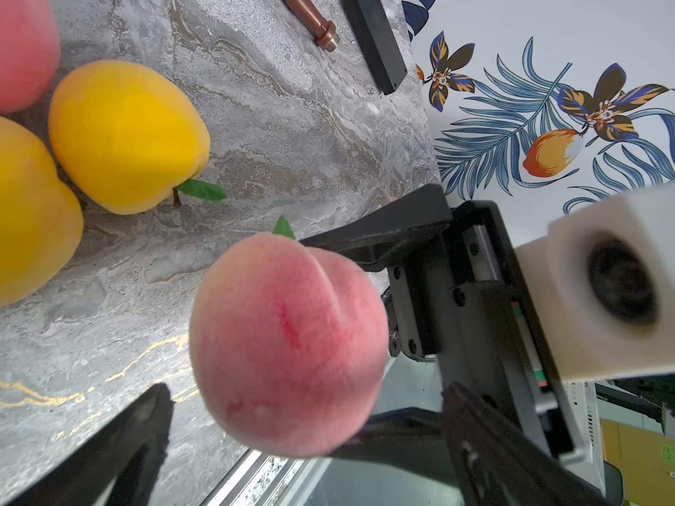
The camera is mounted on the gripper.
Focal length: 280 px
Query: Report the depth value at point <535, 121>. Answer in m. Roughly is fine.
Result: It's about 0.55 meters away.
Query: Between point <288, 262> and point <162, 62>, which is nearer the lens?
Result: Going with point <288, 262>.
Query: Checking: how far is point <14, 402> from my camera right now (m)? Roughly is fine.
Result: Roughly 0.14 meters from the viewpoint.
